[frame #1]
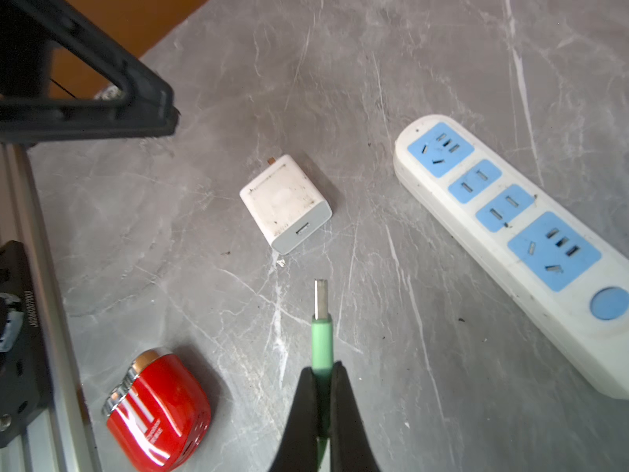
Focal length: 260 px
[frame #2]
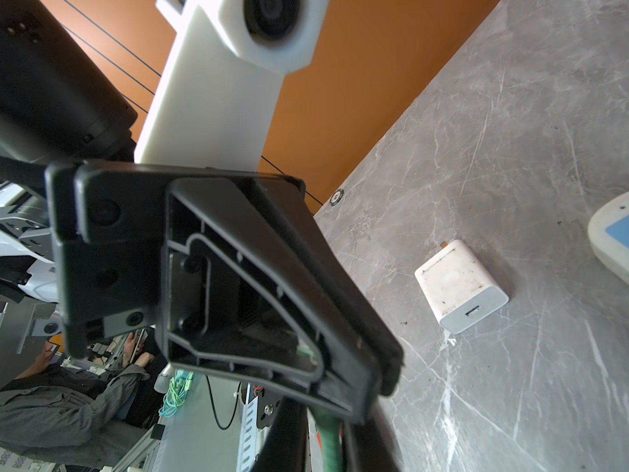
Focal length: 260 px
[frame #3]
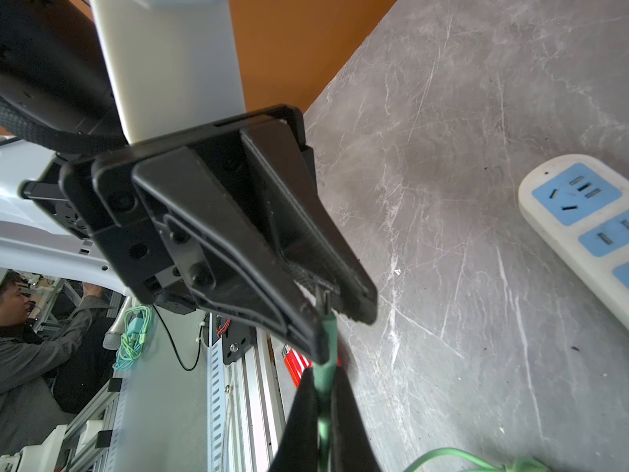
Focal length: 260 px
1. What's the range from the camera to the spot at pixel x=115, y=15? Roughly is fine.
~9 cm
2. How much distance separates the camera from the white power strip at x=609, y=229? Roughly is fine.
~15 cm
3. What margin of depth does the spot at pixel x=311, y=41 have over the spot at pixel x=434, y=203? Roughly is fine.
~23 cm
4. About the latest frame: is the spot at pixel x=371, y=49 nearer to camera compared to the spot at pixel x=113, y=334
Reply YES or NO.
YES
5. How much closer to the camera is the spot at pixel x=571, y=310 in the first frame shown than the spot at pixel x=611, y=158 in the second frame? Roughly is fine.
6 cm
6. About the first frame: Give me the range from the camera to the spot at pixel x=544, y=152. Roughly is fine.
~19 cm
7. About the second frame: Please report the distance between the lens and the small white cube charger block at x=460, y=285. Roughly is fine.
~22 cm
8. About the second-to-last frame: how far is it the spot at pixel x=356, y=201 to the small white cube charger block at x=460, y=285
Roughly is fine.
~29 cm
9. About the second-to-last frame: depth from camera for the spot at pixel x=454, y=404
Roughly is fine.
~21 cm
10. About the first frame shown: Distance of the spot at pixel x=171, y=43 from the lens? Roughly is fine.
~39 cm
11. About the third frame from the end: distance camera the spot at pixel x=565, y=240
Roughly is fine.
~15 cm
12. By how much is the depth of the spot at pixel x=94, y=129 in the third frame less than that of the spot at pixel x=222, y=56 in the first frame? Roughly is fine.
20 cm
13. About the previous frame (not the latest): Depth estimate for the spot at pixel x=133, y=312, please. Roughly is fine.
~10 cm
